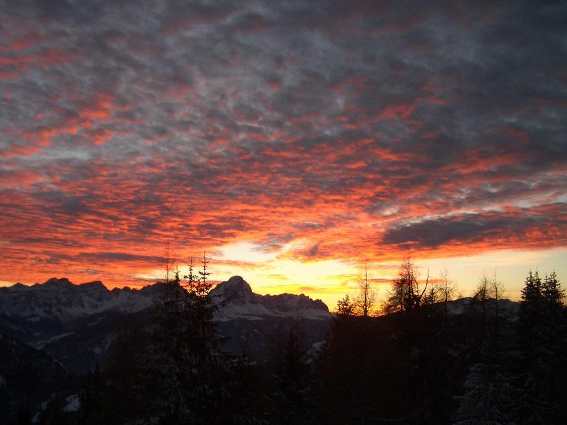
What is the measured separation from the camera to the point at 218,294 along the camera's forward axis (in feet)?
63.8

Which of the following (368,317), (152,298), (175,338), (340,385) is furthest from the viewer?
(368,317)

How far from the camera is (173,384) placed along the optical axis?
17064mm

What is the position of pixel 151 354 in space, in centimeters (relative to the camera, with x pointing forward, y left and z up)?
(1780, 519, -561)

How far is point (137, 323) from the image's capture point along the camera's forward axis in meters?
38.5

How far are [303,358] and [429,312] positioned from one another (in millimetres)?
9869

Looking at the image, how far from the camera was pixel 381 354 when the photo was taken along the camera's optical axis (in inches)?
1106

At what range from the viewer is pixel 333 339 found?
32.3 metres

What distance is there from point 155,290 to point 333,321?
1509cm

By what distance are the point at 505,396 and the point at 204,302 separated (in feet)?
60.3

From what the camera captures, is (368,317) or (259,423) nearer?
(259,423)

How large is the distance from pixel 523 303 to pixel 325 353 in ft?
57.2

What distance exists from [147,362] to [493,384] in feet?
62.5

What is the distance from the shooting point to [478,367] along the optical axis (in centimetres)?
2600

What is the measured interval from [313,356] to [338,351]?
13.5m

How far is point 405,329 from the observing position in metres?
30.9

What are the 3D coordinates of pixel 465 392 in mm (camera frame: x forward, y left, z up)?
(29734, -12014, -11864)

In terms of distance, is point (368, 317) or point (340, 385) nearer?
point (340, 385)

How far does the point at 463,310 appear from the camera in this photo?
154 feet

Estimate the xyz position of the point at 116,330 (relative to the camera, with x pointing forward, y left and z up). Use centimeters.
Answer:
(4151, 1528, -1085)

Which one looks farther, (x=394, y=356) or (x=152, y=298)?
(x=394, y=356)

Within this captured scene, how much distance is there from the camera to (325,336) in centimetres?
3595

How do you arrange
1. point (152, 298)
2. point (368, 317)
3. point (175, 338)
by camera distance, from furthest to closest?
point (368, 317)
point (152, 298)
point (175, 338)
